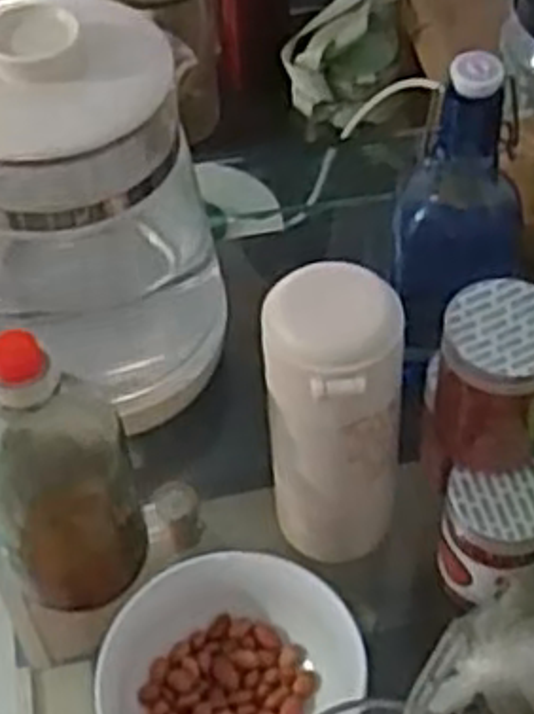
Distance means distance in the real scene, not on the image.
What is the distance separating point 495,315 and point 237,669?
0.715 ft

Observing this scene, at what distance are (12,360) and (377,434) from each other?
170 millimetres

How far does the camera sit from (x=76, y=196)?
0.553 metres

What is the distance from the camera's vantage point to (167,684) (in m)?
0.575

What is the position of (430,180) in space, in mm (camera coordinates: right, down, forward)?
(84, -91, 589)

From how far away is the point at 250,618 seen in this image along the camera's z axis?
0.594 meters

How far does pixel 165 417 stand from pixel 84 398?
142 millimetres

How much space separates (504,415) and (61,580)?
233 millimetres

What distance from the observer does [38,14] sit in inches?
21.82

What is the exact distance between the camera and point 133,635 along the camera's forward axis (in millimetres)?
566

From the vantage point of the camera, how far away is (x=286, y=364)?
0.516 meters

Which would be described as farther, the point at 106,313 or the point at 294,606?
the point at 106,313

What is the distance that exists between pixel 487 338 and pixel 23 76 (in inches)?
9.62

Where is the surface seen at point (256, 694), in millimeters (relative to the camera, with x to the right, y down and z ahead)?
(-5, 166, 578)

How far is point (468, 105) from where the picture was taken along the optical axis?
0.552 m

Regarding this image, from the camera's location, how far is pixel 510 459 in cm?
57.0

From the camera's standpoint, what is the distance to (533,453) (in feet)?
1.879

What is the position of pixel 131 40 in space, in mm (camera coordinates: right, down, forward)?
(-65, -154, 569)
